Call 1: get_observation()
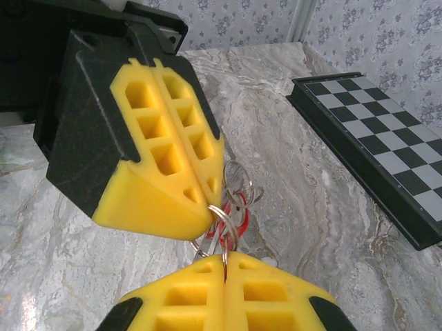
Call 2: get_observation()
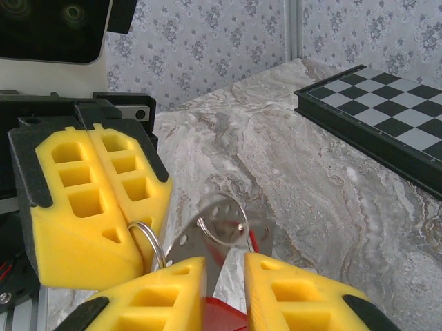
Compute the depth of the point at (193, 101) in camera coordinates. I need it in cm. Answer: around 69.5cm
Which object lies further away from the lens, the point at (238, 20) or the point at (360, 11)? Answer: the point at (238, 20)
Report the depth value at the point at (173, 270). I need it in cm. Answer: around 7.9cm
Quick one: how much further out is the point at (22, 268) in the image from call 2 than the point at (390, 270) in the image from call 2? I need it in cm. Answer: around 7.4cm
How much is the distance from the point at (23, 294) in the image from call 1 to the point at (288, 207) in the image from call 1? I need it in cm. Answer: around 32.1cm
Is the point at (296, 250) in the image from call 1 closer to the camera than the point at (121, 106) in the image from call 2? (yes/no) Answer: no
